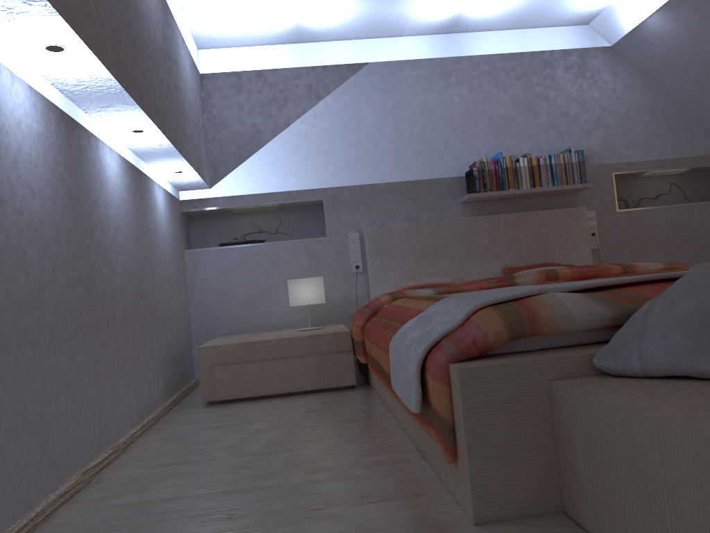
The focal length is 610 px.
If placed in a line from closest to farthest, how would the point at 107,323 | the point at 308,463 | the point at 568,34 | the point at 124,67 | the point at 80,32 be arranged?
the point at 80,32 < the point at 308,463 < the point at 124,67 < the point at 107,323 < the point at 568,34

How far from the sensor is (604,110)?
4668 mm

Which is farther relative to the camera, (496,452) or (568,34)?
(568,34)

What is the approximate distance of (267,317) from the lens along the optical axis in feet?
14.4

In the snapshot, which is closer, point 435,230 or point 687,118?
point 435,230

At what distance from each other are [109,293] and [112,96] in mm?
798

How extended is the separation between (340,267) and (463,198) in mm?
1020

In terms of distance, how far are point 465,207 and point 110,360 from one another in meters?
2.85

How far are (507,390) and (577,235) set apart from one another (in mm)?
3367

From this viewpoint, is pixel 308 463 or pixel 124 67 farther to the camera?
pixel 124 67

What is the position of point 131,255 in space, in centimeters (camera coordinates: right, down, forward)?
(-107, -5, 296)

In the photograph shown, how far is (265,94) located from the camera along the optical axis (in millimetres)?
4451

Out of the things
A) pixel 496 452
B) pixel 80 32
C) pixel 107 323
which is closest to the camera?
pixel 496 452

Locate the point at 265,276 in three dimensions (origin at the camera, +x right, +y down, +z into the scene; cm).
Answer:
(-64, 7, 439)

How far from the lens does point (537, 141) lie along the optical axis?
4609mm

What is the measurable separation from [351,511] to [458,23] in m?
3.79

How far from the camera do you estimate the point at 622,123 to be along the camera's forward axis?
467 centimetres

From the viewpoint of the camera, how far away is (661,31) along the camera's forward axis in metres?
4.22

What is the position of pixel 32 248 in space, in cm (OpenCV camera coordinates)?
(-98, -6, 186)

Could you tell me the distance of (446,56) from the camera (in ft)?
15.0

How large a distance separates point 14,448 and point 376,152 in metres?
3.33

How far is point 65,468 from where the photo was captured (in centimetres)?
194

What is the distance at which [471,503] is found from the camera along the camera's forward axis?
1.40m
